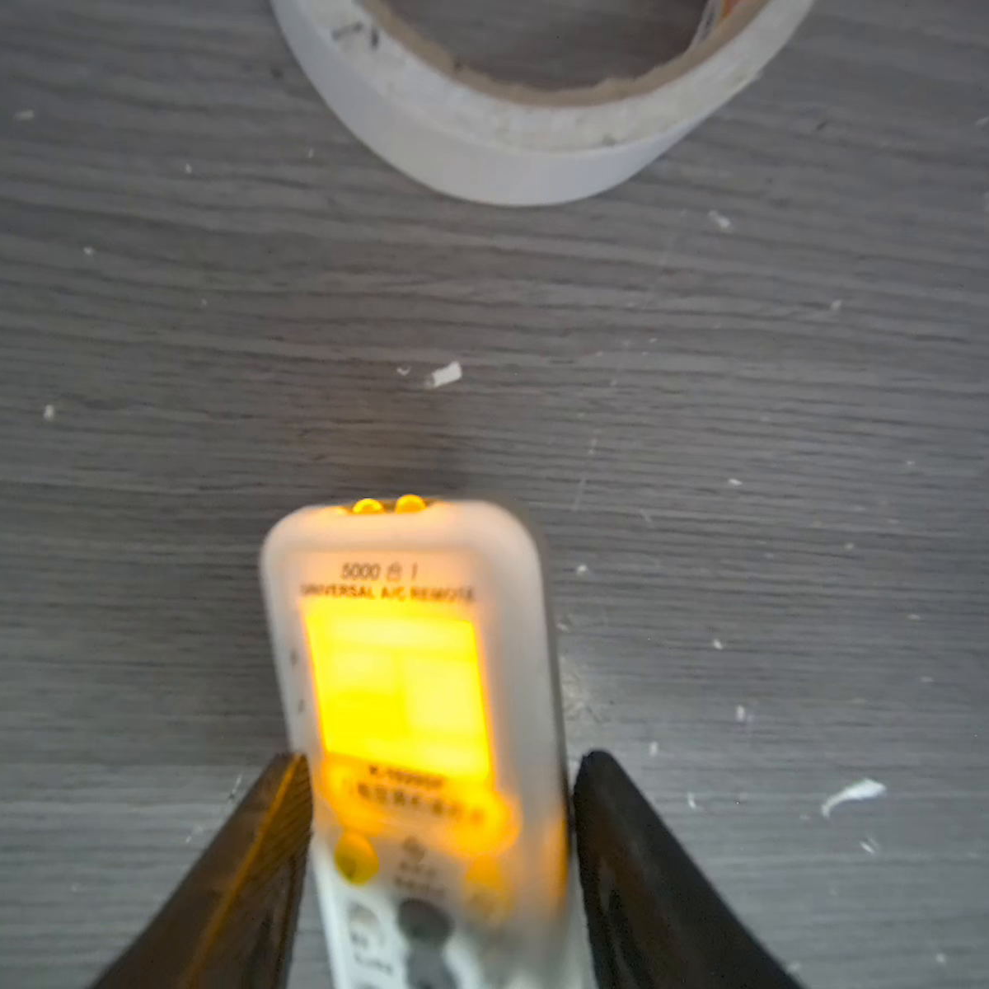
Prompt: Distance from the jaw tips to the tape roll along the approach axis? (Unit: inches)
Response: 1.2 inches

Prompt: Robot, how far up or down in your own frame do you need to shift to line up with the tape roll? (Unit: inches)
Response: up: 3.6 inches

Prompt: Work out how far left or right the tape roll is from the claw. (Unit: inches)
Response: right: 0.4 inches

